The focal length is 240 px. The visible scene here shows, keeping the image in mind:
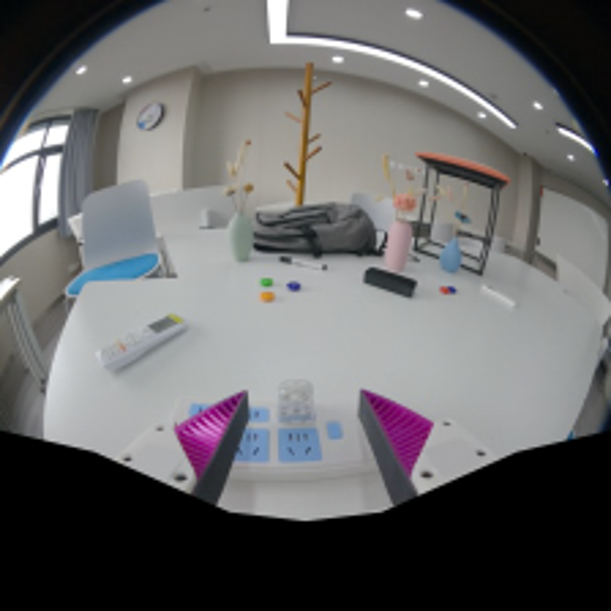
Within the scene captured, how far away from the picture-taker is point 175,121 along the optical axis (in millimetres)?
1665

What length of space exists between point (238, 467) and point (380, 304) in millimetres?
434

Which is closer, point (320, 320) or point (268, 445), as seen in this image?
point (268, 445)

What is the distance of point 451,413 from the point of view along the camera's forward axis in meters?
0.244

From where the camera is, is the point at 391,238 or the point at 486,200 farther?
the point at 486,200

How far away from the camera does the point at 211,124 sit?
6.688 feet

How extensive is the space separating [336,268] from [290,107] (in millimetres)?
2588

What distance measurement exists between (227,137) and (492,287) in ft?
9.464

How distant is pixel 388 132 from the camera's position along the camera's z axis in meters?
2.267

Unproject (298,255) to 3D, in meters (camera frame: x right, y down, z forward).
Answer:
(-0.024, -0.165, 0.785)

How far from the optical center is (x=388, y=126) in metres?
2.227

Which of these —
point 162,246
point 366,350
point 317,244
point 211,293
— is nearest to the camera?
point 366,350

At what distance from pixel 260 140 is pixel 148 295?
101.27 inches

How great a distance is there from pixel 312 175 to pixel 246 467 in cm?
289.9

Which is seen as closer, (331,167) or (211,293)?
(211,293)

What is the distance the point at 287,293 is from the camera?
52.5 centimetres

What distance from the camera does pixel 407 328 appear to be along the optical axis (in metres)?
0.424

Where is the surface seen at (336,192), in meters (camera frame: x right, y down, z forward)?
(0.375, -1.355, 2.646)

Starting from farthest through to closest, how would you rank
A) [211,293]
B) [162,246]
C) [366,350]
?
[162,246]
[211,293]
[366,350]

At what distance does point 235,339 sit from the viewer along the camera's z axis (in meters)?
0.364

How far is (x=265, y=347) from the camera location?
35.2cm

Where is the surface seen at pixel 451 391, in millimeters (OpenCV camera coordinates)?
(209, 124, 278)

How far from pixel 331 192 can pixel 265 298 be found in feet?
8.443
